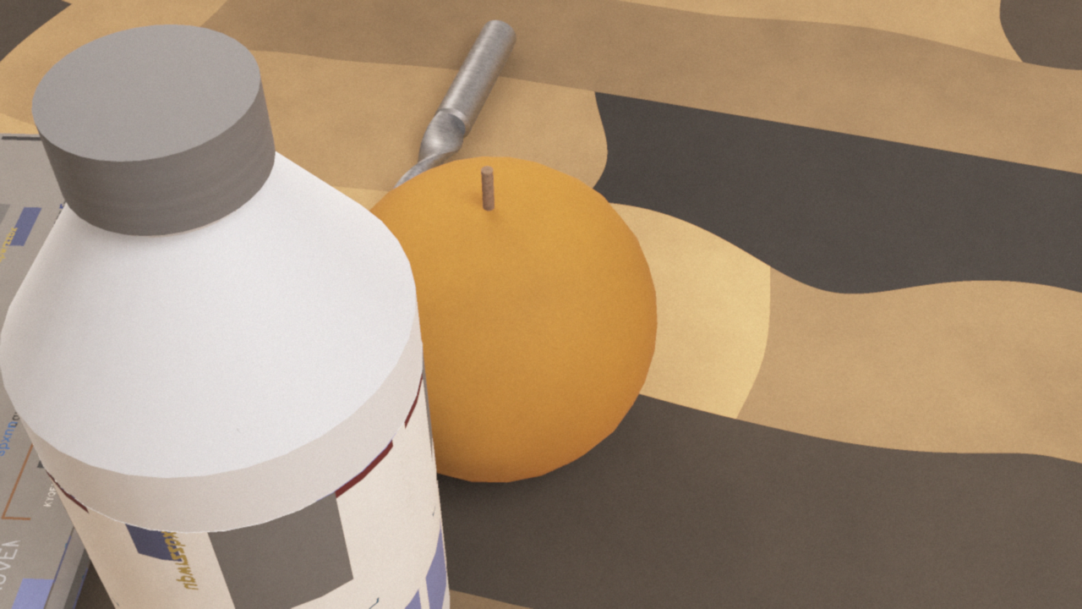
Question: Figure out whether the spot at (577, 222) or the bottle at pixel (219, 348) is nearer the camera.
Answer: bottle at pixel (219, 348)

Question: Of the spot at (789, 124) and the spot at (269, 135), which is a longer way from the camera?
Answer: spot at (789, 124)

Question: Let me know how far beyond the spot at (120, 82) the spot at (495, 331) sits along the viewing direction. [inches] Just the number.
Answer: 3.2

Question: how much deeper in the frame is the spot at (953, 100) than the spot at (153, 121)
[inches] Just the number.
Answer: 9.2

